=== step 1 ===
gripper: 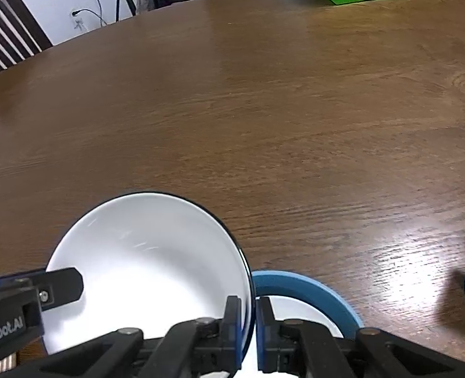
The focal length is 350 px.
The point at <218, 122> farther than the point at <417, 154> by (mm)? About 79 mm
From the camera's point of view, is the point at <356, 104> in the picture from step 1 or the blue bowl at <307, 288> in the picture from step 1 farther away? The point at <356, 104> in the picture from step 1
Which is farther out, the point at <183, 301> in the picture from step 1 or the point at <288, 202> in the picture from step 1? The point at <288, 202> in the picture from step 1
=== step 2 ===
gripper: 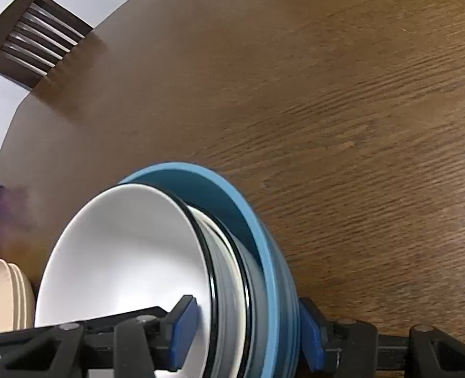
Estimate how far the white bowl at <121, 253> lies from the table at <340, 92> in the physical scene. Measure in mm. About 181 mm
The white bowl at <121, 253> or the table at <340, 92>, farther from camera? The table
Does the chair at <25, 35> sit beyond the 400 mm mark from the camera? Yes
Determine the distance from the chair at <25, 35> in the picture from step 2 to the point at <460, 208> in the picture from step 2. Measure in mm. About 1251 mm
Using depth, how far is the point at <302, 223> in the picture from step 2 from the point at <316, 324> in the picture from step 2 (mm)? About 110 mm
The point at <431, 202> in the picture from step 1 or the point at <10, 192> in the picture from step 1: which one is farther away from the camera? The point at <10, 192> in the picture from step 1
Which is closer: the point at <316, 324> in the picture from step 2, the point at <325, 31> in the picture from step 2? The point at <316, 324> in the picture from step 2
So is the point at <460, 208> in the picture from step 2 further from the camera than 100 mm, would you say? Yes
